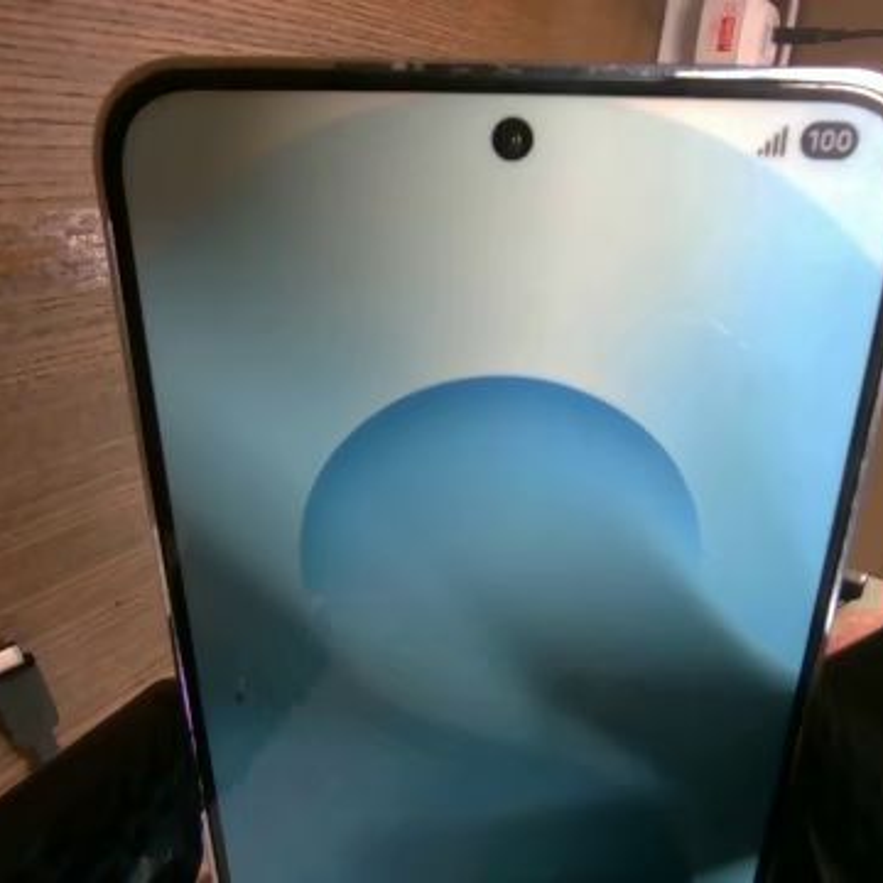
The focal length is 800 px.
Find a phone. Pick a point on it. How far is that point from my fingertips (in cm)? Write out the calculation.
Where the fingertips would meet: pixel (481, 725), depth ≈ 9.5 cm
Phone: pixel (513, 285), depth ≈ 6.9 cm
Forward = object depth − fingertip depth = 6.9 − 9.5 = -2.6 cm
Right of the fingertips ≈ 0.3 cm
Down from the fingertips ≈ -4.7 cm
Total distance = √(forward² + right² + down²) = √((-2.6)² + 0.3² + (-4.7)²) = 5.4 cm
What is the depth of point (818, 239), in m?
0.068
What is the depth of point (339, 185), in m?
0.067
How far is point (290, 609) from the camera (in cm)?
8.0
